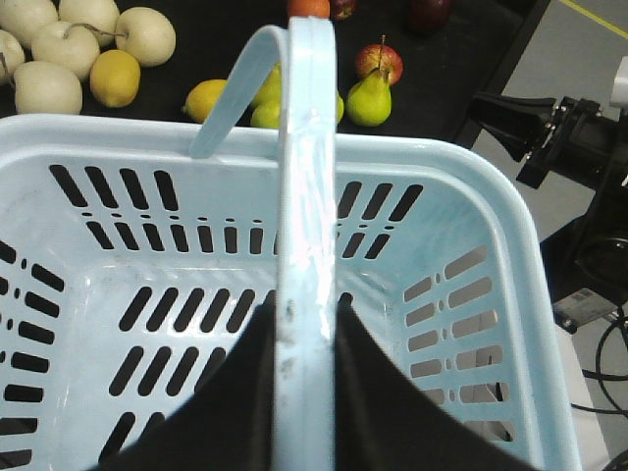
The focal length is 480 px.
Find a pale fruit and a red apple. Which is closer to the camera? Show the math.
Pale fruit: at (46, 87), depth ≈ 57.7 cm
Red apple: at (376, 56), depth ≈ 76.6 cm
Comparison: 57.7 < 76.6
Closer to the camera: pale fruit
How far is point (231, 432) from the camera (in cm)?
6.7
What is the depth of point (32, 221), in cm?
25.7
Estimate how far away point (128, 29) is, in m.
0.674
